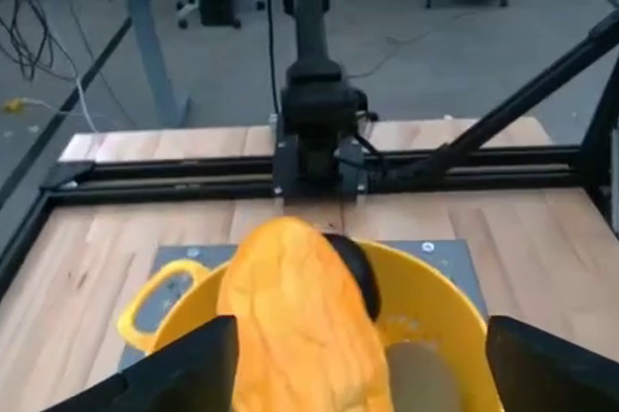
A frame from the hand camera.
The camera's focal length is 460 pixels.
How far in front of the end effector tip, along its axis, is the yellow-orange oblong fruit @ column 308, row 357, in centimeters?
~2.9 cm.

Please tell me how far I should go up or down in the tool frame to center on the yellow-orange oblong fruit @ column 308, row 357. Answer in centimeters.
Down 2.2 cm.

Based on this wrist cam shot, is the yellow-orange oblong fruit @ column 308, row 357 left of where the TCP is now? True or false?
True.

